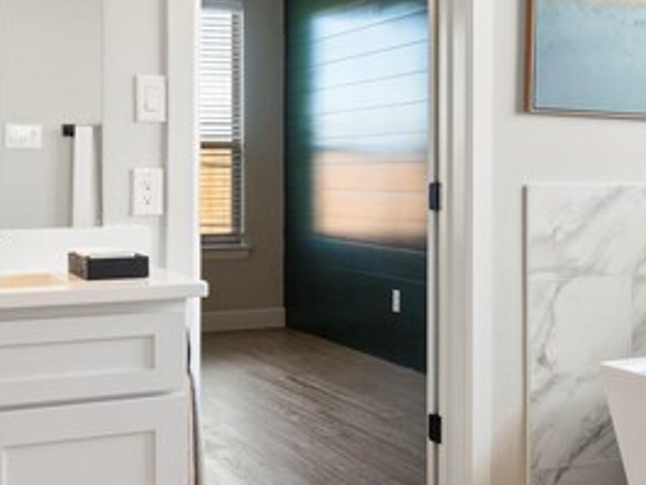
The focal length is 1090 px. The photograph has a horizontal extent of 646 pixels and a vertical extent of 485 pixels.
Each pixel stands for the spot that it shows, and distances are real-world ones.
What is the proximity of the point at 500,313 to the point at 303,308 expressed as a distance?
4.30 m

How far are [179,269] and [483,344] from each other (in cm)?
100

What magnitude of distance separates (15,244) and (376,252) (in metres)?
3.76

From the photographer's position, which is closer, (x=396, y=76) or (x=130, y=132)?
(x=130, y=132)

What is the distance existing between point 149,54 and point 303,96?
4632mm

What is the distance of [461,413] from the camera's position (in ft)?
11.2

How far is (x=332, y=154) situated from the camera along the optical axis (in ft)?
23.2

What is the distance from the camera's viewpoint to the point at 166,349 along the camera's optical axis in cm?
252

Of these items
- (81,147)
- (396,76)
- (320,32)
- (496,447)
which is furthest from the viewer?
(320,32)

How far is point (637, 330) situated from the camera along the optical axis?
11.9ft

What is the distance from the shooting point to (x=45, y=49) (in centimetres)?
290

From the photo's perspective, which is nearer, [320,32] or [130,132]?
[130,132]

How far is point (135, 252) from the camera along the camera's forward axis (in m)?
2.92

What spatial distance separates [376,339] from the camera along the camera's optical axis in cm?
652

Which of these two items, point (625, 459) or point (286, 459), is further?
point (286, 459)

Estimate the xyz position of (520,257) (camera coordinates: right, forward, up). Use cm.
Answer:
(63, 345, -5)

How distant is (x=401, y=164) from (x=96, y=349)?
380 cm

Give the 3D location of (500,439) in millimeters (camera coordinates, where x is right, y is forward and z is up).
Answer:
(563, 3457, -620)

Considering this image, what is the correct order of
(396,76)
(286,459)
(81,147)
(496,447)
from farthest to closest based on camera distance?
(396,76) → (286,459) → (496,447) → (81,147)

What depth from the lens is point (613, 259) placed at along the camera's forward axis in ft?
11.7

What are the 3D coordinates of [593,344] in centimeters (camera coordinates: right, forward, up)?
(89, 355, -34)

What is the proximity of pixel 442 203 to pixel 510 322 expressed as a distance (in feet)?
1.43

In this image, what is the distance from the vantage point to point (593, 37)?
350 cm
